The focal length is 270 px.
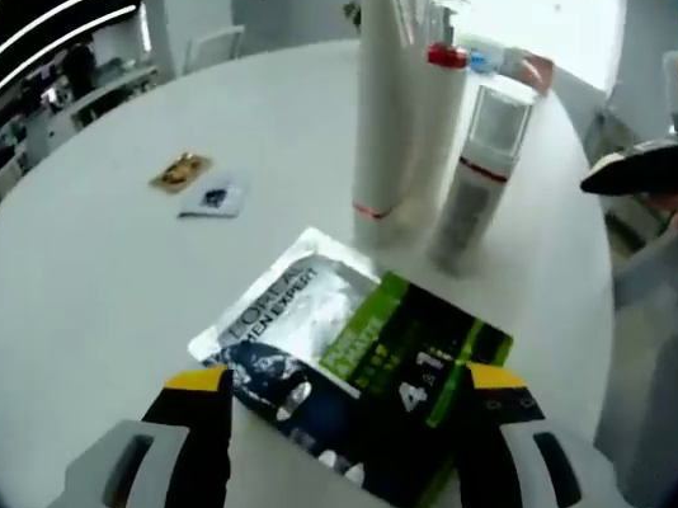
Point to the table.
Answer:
(88, 273)

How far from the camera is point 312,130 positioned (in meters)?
0.31

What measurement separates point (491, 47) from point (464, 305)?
2237 mm

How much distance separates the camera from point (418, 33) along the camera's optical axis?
94 mm

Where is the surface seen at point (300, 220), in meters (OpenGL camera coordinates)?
(-0.030, 0.026, -0.209)

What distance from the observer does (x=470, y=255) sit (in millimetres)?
164

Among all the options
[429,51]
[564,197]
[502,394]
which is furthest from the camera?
[564,197]

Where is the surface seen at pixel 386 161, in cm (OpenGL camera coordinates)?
(2.5, 4.9, -13.7)

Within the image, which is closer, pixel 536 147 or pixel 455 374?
pixel 455 374

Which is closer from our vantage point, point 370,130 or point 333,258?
point 370,130

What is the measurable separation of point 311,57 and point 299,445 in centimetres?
94.2

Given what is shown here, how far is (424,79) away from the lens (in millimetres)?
129

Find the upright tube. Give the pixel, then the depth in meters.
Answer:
(382, 83), 0.101 meters

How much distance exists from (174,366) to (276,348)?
0.218 feet

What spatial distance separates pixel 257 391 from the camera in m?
0.12

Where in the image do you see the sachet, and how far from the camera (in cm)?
(354,381), 12.9 cm

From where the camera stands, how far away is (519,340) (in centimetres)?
14.3

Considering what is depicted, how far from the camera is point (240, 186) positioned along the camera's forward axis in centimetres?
23.6

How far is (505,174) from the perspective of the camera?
0.364 feet

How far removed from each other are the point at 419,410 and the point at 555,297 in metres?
0.14
